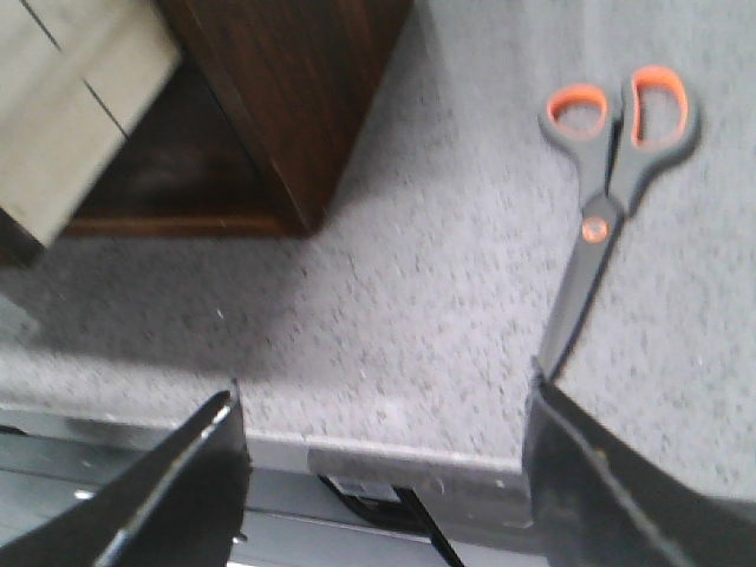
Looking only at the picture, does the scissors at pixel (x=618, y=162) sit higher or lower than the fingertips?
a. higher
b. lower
a
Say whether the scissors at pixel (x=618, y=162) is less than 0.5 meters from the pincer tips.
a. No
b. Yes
b
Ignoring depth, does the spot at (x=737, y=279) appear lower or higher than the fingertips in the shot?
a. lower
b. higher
b
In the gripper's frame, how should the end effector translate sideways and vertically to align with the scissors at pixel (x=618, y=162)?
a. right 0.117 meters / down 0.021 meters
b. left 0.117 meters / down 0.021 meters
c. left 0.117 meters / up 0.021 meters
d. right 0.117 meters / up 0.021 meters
d
